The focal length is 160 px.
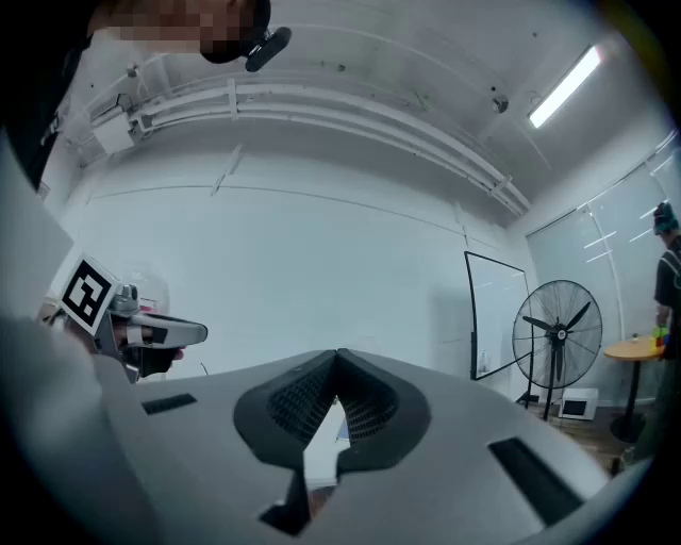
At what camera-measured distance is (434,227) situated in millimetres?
1500

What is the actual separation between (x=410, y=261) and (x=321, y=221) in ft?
2.579

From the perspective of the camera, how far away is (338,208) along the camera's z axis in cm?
128.5

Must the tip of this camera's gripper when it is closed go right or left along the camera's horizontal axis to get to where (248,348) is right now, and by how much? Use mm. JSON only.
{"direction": "left", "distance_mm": 533}

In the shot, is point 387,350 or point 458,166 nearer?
point 387,350

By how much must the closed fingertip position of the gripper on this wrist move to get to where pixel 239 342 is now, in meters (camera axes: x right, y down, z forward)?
(-0.587, 0.379, 0.703)

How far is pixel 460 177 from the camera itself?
6.799ft

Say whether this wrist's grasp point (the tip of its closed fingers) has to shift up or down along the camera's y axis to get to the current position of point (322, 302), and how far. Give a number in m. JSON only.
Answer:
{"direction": "down", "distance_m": 0.163}

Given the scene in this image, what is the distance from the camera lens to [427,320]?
1.139 meters

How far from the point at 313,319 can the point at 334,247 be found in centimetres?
52.5

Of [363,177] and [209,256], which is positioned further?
[363,177]

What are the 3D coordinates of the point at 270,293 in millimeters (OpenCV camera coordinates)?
(-437, 152, 952)

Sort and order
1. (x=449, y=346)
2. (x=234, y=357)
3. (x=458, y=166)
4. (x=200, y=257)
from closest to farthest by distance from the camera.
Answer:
1. (x=234, y=357)
2. (x=200, y=257)
3. (x=449, y=346)
4. (x=458, y=166)

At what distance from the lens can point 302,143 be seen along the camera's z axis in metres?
1.532

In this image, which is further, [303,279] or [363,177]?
[363,177]

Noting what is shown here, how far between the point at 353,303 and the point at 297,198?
3.072 feet

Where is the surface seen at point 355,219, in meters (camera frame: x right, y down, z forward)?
(0.125, -0.405, 1.285)

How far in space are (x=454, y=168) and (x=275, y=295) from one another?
217.3cm

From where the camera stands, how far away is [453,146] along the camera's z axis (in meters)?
1.171

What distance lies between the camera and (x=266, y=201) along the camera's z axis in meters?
1.155

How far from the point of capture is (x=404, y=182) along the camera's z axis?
1.673 m

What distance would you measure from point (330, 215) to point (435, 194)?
1.479 metres

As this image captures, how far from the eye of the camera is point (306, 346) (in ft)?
2.950

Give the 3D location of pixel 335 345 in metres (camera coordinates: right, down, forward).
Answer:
(-0.031, 0.472, 0.938)

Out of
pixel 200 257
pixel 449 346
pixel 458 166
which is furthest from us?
pixel 458 166

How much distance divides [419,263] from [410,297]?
0.329 metres

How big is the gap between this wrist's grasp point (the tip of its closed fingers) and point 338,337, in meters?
0.933
